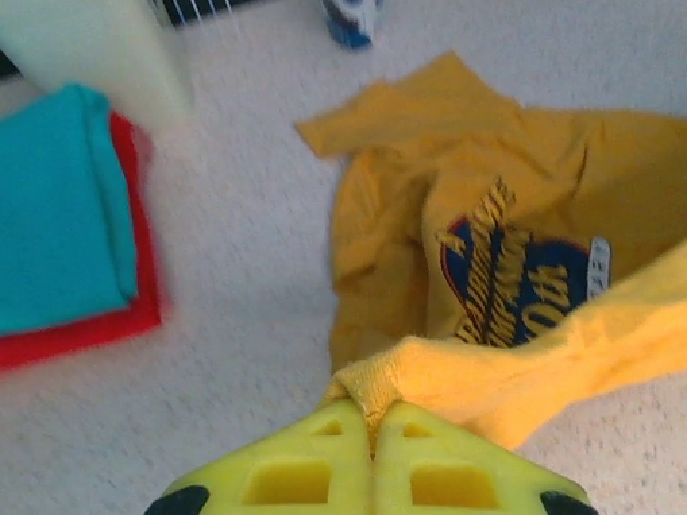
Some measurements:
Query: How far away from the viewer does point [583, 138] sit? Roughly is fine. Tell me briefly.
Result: Estimated at 46 centimeters.
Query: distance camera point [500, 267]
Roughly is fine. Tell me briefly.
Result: The depth is 39 centimeters.
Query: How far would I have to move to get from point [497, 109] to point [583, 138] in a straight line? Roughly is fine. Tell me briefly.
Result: I get 8 centimeters.
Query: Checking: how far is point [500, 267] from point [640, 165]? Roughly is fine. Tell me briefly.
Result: Roughly 18 centimeters.
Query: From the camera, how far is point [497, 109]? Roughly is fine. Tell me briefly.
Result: Its depth is about 49 centimeters.
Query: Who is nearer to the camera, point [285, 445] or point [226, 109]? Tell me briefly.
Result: I'd say point [285, 445].
